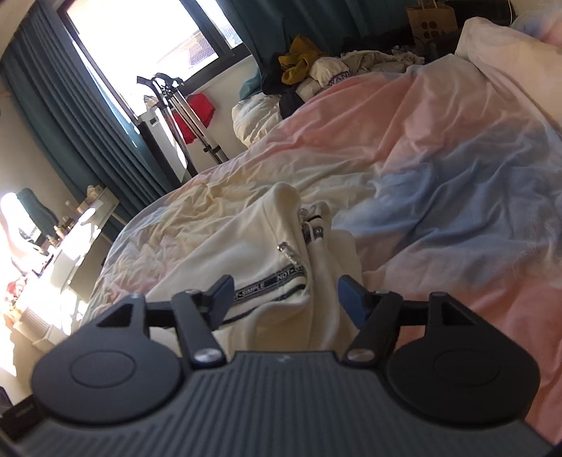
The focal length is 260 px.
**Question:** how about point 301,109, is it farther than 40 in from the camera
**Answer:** No.

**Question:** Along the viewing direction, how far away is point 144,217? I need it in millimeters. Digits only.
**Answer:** 721

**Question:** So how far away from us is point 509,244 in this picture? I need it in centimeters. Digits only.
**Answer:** 19.3

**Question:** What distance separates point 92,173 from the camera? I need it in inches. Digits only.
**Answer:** 64.7

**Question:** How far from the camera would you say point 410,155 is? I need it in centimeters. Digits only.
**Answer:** 34.3

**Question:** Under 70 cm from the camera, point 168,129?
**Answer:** No.

